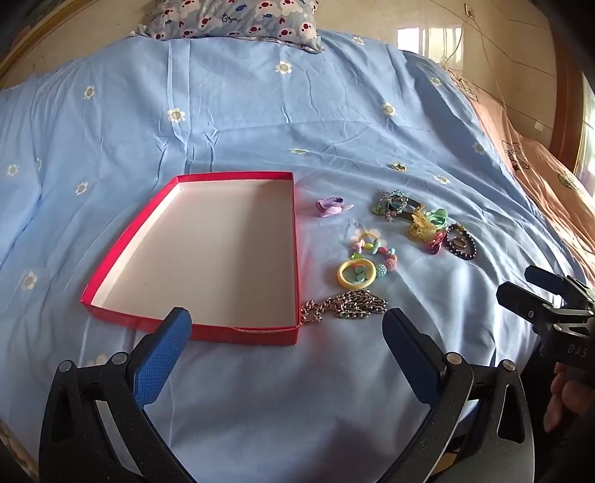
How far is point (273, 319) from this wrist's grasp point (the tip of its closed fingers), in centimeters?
6.4

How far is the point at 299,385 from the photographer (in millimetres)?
138

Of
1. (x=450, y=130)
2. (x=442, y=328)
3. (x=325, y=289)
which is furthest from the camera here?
(x=450, y=130)

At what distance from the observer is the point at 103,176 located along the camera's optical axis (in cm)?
43.9

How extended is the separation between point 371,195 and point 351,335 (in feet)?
0.827

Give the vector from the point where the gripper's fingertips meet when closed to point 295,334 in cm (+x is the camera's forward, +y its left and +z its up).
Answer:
(2.4, -0.6, -2.9)

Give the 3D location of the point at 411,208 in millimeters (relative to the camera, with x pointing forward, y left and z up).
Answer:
(303, -186, 53)

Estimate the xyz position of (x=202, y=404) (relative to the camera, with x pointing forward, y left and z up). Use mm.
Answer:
(126, 60, -115)

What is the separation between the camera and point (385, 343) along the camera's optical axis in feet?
0.514

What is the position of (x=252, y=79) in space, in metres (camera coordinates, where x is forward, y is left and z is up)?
(0.499, 0.093, 0.445)

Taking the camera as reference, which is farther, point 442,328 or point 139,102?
point 139,102

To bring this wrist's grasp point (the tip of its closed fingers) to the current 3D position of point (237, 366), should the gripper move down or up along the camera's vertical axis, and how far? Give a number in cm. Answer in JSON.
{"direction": "down", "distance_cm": 5.7}

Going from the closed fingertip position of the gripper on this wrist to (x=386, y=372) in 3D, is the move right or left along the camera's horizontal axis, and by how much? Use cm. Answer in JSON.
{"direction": "right", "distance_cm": 7.3}

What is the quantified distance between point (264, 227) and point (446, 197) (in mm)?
330

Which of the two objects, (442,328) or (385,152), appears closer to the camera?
(442,328)

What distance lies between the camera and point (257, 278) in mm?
223

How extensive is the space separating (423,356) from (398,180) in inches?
15.18

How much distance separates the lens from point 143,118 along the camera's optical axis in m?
0.437

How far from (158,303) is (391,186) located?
0.383 meters

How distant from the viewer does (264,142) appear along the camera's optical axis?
1.682 ft

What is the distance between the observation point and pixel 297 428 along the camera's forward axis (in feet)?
0.370

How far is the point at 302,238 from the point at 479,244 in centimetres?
26.0

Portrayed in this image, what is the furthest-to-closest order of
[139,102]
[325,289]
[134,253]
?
[139,102], [134,253], [325,289]

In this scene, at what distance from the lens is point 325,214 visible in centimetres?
30.0

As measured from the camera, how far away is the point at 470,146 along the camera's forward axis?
1.591 feet

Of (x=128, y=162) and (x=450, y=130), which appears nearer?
(x=128, y=162)

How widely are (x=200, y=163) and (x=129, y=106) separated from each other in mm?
298
